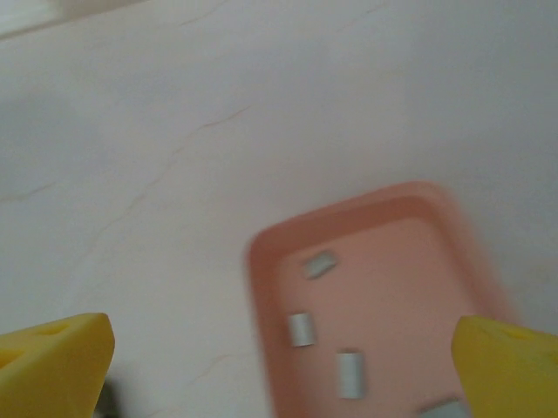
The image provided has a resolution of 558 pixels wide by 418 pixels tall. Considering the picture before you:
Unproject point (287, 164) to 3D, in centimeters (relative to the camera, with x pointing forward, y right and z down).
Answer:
(28.9, 0.8, -3.8)

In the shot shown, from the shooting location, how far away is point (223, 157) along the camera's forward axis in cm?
31.2

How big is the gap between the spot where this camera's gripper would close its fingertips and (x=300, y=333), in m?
0.140

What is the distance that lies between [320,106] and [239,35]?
14.7 cm

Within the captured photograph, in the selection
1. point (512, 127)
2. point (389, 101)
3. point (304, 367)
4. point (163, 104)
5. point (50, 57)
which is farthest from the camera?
point (50, 57)

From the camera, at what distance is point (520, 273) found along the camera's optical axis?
0.208 metres

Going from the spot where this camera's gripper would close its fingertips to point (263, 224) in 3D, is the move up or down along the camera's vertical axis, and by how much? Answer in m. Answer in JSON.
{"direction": "up", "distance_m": 0.022}

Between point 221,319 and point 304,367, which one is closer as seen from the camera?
point 304,367

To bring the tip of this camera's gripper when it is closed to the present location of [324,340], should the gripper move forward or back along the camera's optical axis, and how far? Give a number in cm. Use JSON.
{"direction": "forward", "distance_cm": 12.9}

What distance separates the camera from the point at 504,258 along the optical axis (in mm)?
214

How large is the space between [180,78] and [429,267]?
313 mm

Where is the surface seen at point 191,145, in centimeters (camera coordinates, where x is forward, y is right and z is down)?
(32.9, -8.3, -6.1)

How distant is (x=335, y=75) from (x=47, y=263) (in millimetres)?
321

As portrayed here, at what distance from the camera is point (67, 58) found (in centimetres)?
45.9

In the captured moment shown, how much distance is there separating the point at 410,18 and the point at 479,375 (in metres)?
0.328

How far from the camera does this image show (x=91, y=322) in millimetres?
85

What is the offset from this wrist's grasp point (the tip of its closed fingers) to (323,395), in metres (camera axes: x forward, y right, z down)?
(0.116, 0.027, 0.082)

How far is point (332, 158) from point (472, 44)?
0.505ft

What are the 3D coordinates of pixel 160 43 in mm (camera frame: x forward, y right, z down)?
(411, -141, -200)

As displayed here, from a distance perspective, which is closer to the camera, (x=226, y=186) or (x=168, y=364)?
(x=168, y=364)

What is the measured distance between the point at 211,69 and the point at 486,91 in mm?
261

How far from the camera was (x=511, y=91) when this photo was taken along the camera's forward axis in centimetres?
25.8

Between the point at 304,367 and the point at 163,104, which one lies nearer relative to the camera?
the point at 304,367

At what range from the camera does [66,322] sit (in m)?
0.084

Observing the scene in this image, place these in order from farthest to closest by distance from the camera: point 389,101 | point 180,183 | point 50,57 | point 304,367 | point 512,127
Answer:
point 50,57 → point 180,183 → point 389,101 → point 512,127 → point 304,367

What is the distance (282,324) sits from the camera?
22.8 centimetres

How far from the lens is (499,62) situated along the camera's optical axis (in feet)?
0.889
